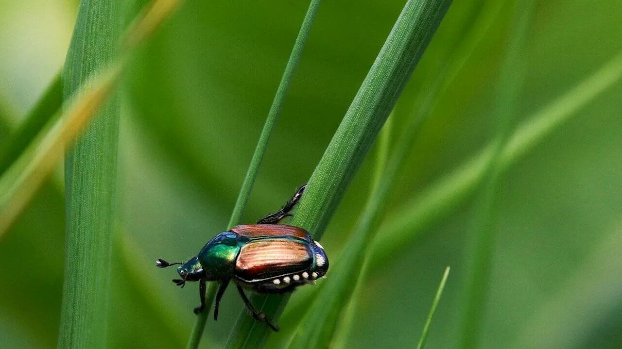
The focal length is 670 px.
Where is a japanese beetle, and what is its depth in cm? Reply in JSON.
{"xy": [256, 260], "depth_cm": 5.0}
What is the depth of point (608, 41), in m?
0.054
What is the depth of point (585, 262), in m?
0.055
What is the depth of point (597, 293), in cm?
5.4
